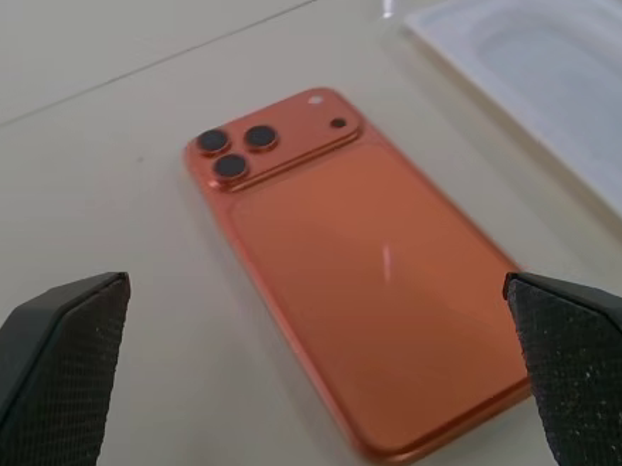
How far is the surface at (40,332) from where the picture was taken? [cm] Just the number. 6.8
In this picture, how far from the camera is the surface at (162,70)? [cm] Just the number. 29.2
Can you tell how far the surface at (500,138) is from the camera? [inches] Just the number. 9.0
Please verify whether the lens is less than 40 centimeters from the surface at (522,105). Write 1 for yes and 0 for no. 1
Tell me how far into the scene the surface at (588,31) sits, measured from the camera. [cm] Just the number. 26.8
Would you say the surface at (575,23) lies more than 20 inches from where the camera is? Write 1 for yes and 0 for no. 0
